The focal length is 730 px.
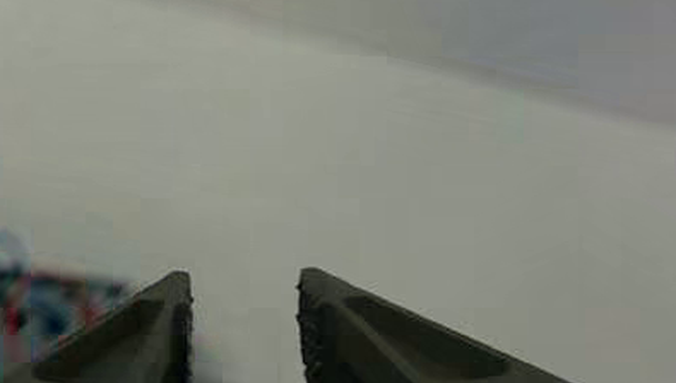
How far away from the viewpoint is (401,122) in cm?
59.0

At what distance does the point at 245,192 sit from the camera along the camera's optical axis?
0.537 meters

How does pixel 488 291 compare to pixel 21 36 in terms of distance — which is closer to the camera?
pixel 488 291

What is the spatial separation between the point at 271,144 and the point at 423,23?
0.146 metres

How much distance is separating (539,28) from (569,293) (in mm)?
186

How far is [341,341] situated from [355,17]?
488 mm

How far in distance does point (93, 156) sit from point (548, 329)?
1.123ft

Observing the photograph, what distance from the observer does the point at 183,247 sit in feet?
1.658

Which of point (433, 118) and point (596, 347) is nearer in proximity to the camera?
point (596, 347)

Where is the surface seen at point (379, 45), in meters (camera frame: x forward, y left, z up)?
(0.593, -0.030, 0.117)

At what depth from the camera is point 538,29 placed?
0.547m

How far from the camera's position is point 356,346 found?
0.106 metres

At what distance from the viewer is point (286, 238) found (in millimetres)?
520

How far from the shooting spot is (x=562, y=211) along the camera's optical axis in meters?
0.563

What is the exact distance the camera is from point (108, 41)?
1.957ft

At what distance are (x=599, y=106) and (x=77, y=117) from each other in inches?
15.82

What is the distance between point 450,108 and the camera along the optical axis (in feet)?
1.975

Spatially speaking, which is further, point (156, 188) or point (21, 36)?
point (21, 36)

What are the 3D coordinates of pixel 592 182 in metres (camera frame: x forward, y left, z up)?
(0.579, -0.184, 0.008)

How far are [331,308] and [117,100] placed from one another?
489 millimetres

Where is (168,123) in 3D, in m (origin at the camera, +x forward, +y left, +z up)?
(0.560, 0.134, 0.053)
